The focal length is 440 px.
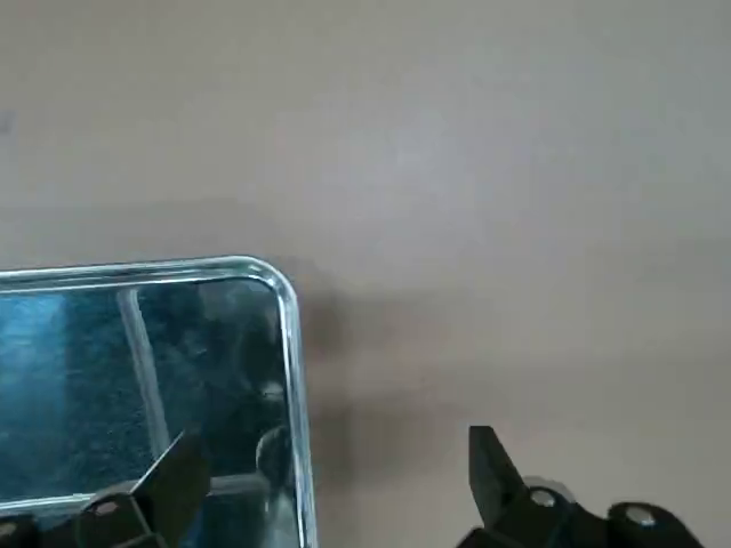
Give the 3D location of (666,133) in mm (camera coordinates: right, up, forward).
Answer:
(158, 76, 232)

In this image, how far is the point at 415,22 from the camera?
0.22m

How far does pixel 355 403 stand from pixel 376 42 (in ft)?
0.61

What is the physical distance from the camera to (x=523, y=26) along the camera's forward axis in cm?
22.5

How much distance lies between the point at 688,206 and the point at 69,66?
0.33 metres

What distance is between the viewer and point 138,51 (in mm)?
220

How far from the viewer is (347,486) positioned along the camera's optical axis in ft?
0.79

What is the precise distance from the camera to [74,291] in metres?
0.22

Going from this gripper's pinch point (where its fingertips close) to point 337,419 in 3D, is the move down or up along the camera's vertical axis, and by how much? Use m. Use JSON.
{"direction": "down", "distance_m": 0.022}

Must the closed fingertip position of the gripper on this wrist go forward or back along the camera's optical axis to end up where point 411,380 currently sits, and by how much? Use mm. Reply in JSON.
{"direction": "forward", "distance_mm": 81}

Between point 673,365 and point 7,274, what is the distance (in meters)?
0.35

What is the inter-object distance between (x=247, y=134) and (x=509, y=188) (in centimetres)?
13.9

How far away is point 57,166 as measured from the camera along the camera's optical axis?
0.730 feet

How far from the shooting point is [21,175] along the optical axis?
22.2 centimetres

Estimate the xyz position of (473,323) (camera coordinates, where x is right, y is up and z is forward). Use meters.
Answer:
(0.057, -0.025, 0.236)

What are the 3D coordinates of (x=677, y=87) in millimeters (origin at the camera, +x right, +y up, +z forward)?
(163, 99, 230)

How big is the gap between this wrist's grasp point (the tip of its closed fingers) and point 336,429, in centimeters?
8.7

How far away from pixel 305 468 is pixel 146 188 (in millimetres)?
167

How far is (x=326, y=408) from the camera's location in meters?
0.24

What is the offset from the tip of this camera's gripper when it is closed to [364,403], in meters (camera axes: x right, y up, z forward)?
(0.007, -0.014, 0.081)

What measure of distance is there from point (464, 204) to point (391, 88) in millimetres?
70

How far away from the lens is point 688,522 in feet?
0.81
